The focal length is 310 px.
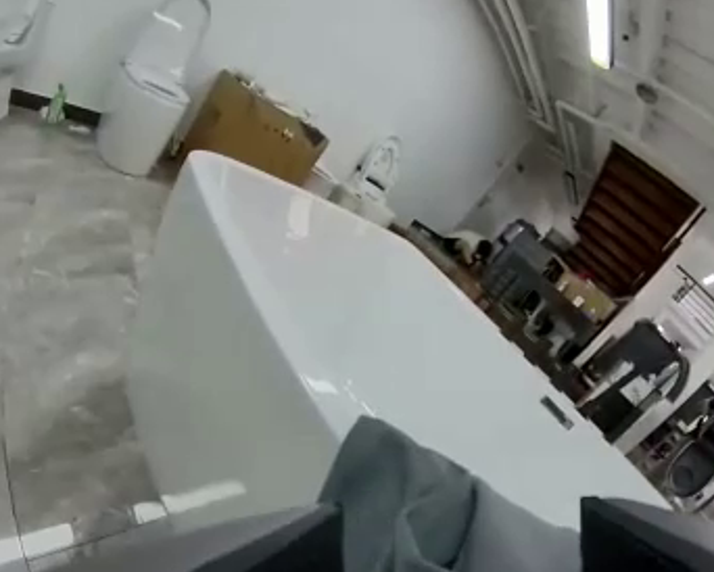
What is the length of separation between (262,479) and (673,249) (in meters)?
4.320

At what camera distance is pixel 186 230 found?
0.471 metres

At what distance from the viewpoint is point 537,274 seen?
7.952 ft

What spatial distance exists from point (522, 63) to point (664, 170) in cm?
181.2

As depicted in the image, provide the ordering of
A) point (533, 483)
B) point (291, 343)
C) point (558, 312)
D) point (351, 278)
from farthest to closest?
point (558, 312) > point (351, 278) > point (533, 483) > point (291, 343)

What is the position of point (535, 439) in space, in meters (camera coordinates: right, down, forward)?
(0.414, 0.365, 0.608)

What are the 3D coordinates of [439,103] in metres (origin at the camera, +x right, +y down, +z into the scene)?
(0.713, -1.869, 3.015)

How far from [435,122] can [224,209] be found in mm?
3293

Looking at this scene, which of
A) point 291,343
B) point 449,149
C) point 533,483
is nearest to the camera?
point 291,343

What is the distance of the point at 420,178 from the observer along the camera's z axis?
359.2cm

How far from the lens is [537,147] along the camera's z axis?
427.1 centimetres

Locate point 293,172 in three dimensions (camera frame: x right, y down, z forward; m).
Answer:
(-0.390, -0.672, 1.958)

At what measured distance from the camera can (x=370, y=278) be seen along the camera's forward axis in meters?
0.946

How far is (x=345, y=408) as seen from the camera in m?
0.233

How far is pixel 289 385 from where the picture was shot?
258 mm

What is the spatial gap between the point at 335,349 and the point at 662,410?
2.849m

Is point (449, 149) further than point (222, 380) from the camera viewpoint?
Yes

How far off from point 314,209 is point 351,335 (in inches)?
15.31

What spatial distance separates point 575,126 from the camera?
10.311 feet

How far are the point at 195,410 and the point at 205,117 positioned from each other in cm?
205.0

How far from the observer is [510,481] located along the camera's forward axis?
1.972ft

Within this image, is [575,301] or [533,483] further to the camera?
[575,301]

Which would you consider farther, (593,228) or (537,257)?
(593,228)
